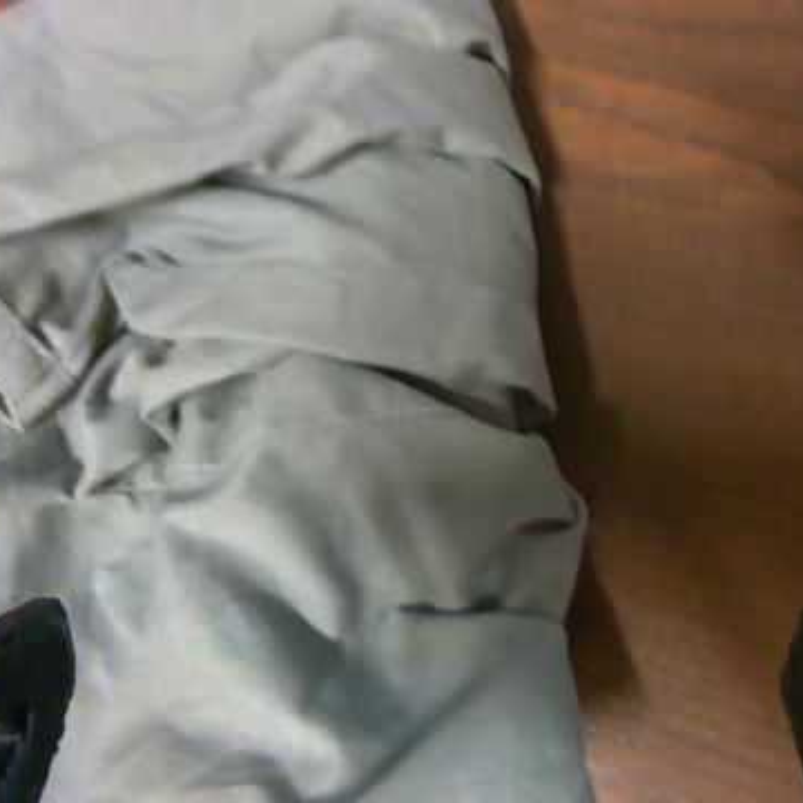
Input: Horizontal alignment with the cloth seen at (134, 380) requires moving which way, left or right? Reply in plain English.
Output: Relative to the gripper, the cloth is on the left.
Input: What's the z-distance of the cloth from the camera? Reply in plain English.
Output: Relative to the camera, the cloth sits at a depth of 19.7 centimetres.
